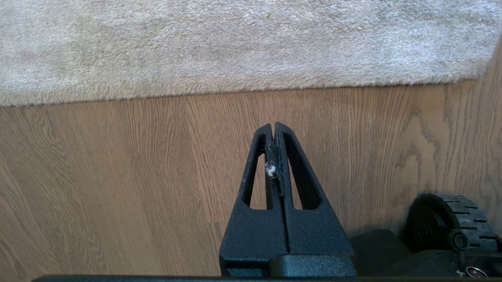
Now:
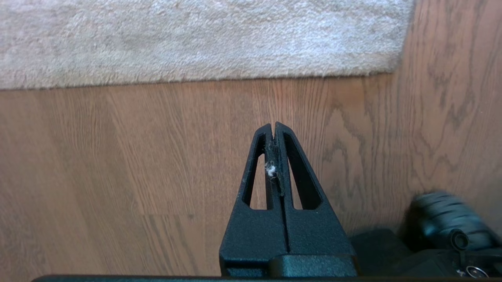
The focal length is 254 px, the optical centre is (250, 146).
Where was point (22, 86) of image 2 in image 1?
[103, 97]
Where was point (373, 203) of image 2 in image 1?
hidden
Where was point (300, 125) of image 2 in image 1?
[377, 132]
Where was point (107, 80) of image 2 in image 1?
[189, 90]
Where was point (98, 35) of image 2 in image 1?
[185, 46]
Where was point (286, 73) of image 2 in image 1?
[373, 81]
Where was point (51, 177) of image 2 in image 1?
[120, 186]
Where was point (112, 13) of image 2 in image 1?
[202, 25]
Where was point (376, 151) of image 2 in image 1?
[451, 157]
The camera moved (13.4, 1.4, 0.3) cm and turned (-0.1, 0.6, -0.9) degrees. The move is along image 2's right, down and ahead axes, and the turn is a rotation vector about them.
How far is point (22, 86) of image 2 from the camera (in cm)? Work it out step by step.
Same point in image 1: (103, 97)
Lens distortion: small
Corrected for the turn = (103, 97) rotated by (0.1, -0.6, 0.9) degrees = (100, 94)
Disparity in x = 100 - 22 = 78 px
Pixels from centre = 100 - 250 = -150 px
Depth = (focal length * move right - pixels from centre * move ahead) / disparity = (254 * 13.4 - (-150) * 0.3) / 78 = (3403.6 - (-45)) / 78 = 3448.6 / 78 = 44.2 cm
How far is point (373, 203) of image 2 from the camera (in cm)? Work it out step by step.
Same point in image 1: hidden, so can't triangulate
Depth ~ 51.0 cm
